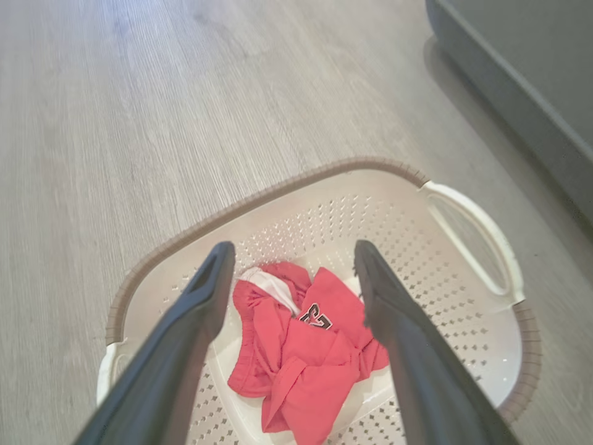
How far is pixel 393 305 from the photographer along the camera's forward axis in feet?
0.26

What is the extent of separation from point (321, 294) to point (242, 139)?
275 mm

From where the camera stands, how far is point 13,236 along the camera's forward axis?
0.44 meters

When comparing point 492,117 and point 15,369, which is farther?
point 492,117

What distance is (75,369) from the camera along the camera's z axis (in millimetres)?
369

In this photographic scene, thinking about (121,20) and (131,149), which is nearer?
(131,149)

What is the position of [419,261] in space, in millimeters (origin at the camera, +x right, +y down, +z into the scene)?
(128, 40, 316)

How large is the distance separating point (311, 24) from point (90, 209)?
1.667ft

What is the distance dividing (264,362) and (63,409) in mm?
258

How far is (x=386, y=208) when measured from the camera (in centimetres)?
30.6

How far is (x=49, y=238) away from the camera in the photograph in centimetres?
43.7

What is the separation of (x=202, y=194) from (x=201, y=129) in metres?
0.12

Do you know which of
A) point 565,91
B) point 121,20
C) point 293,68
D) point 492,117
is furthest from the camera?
point 121,20

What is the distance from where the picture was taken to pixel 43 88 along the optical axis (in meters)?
0.55

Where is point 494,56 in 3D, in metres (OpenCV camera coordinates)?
(0.240, -0.202, 0.348)

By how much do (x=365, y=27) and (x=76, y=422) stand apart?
745 mm

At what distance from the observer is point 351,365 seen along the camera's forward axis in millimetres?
290

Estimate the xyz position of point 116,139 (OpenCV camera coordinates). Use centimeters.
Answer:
(-29.6, -13.7, 49.5)

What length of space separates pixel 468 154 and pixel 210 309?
1.524 ft

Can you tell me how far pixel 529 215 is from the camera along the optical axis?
1.298 ft

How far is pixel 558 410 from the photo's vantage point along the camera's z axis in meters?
0.31

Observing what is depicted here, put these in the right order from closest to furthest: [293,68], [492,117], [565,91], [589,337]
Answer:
[565,91] < [589,337] < [492,117] < [293,68]

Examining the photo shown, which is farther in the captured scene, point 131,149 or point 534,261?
point 131,149
